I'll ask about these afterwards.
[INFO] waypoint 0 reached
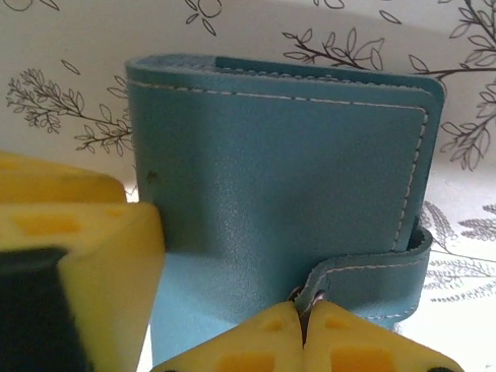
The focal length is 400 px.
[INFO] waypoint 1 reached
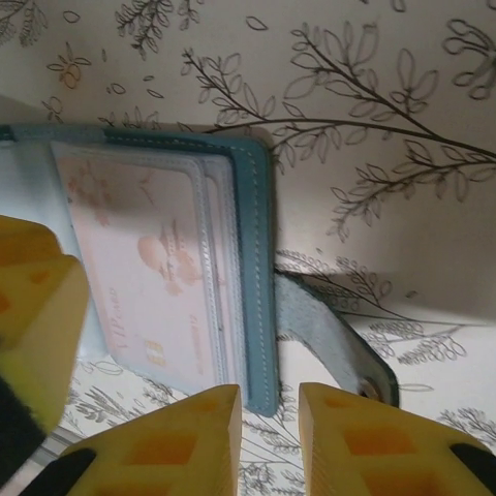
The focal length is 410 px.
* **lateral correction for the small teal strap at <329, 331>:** right 1.7 centimetres
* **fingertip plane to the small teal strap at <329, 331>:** 2.5 centimetres
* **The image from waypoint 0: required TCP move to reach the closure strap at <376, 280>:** right 1.9 centimetres; up 0.5 centimetres; forward 0.9 centimetres
